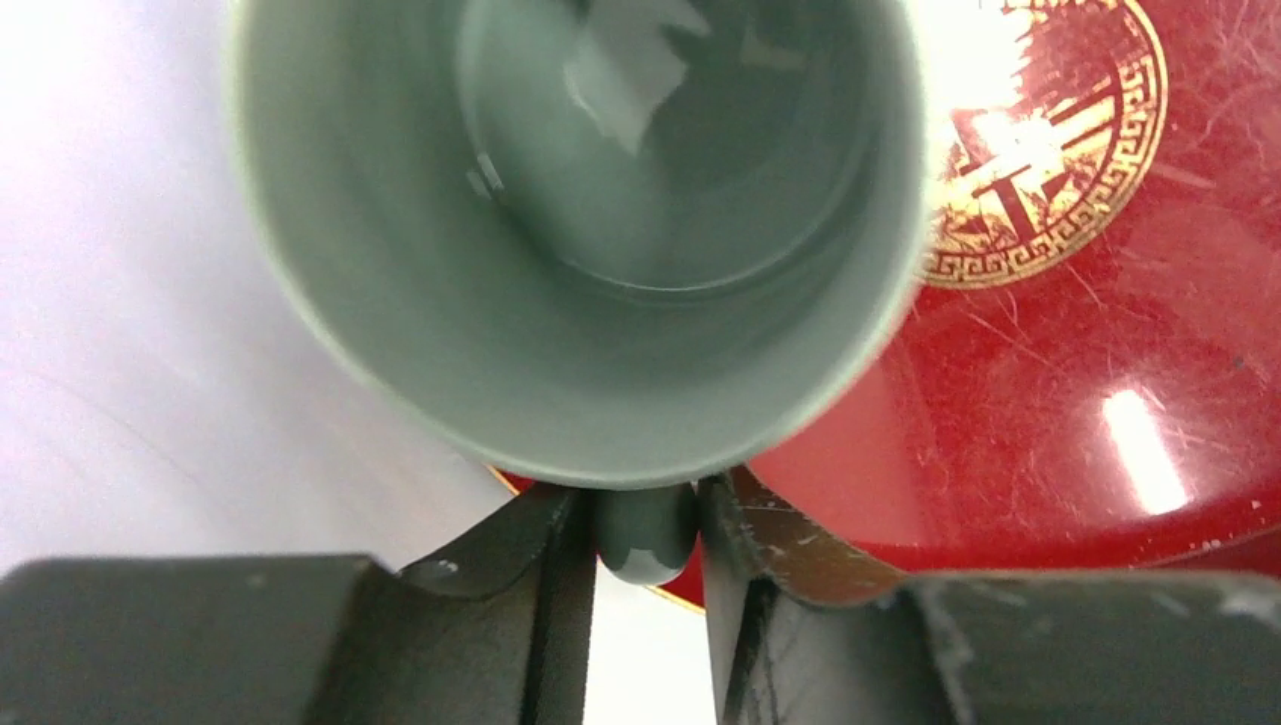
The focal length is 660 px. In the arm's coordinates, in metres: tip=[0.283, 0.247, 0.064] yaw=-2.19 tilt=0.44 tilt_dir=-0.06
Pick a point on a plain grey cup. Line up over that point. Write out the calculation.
Plain grey cup: pixel (589, 192)
Going straight down, the gripper lands at: (651, 447)
Offset right in the image ≈ -0.020 m
Offset up in the image ≈ 0.051 m
Image right, in the arm's axes = (cos(yaw), sin(yaw)) = (cos(-2.19), sin(-2.19)) = (-0.580, -0.814)
Image up, in the arm's axes = (-sin(yaw), cos(yaw)) = (0.814, -0.580)
Move = offset right × image right + offset up × image up = -0.020 × (-0.580, -0.814) + 0.051 × (0.814, -0.580) = (0.053, -0.013) m
New position = tip + move = (0.283, 0.247) + (0.053, -0.013) = (0.336, 0.234) m
Distance to move = √(0.053² + (-0.013)²) = 0.055 m
Lined up already (within 0.02 m)? 0.055 ≥ 0.02, so no
